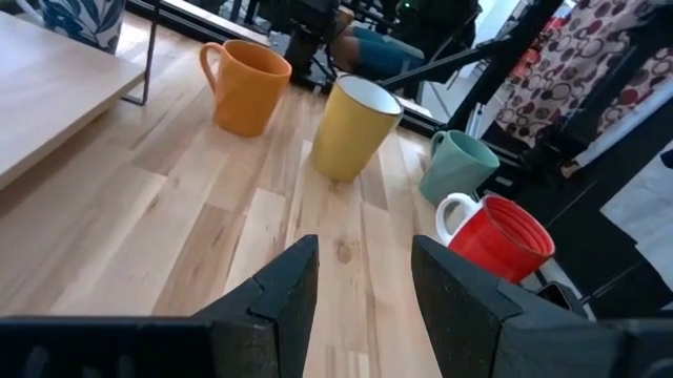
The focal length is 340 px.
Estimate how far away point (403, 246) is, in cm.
42.5
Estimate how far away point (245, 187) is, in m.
0.38
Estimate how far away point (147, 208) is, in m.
0.31
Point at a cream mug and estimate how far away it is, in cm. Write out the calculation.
Location: (353, 128)
Edges: (328, 178), (375, 84)
Apparent size = sqrt((375 - 328)^2 + (178 - 84)^2) = 105 px
True size ≈ 14.1 cm
Depth = focal length * true size / apparent size = 340 * 14.1 / 105 = 45.7 cm
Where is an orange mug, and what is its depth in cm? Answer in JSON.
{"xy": [248, 86], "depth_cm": 40.7}
